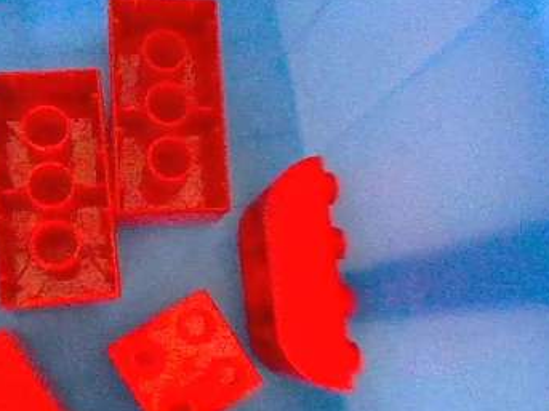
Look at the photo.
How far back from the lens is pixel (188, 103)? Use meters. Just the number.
0.175

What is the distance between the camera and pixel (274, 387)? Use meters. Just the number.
0.190

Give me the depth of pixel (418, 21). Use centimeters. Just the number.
14.1

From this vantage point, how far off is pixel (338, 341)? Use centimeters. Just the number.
15.6

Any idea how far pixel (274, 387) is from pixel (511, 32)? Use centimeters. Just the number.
12.1

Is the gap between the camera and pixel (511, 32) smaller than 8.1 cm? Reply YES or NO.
NO

